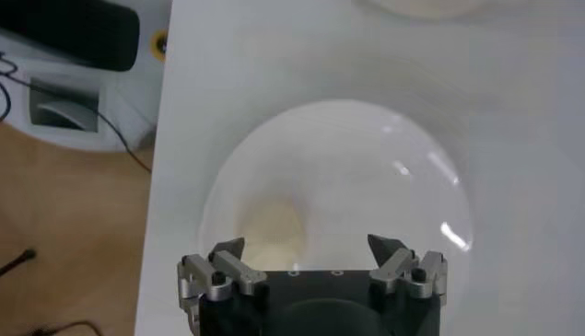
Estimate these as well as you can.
**Question:** camera to the plate located at (366, 154) distance pls
**Answer:** About 0.355 m.

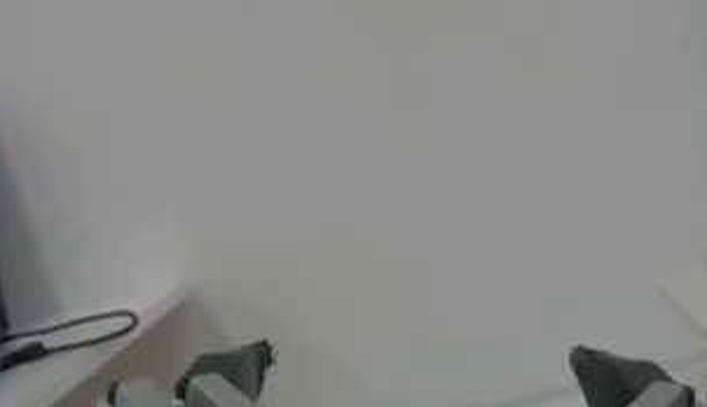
**Question:** camera to the spot at (464, 111) distance pls
**Answer:** About 0.724 m.

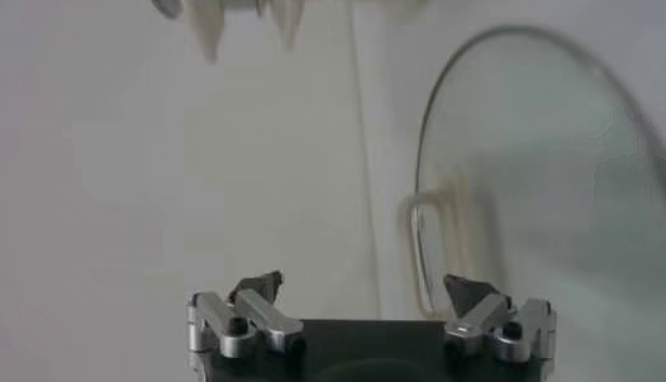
**Question:** camera to the spot at (462, 182) distance pls
**Answer:** About 0.336 m.

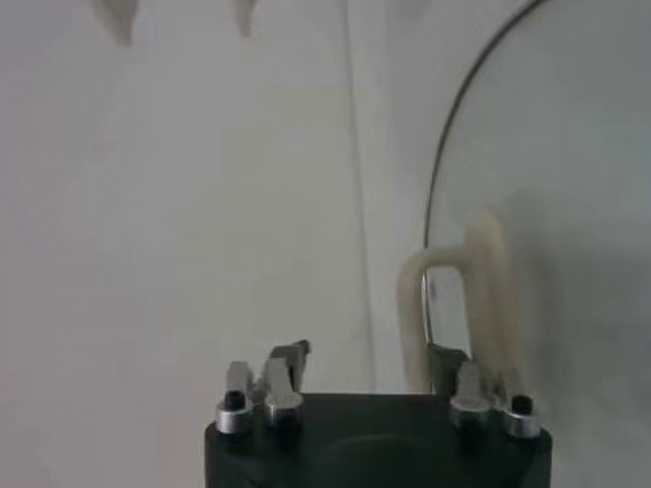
**Question:** camera to the spot at (313, 89) distance pls
**Answer:** About 0.544 m.

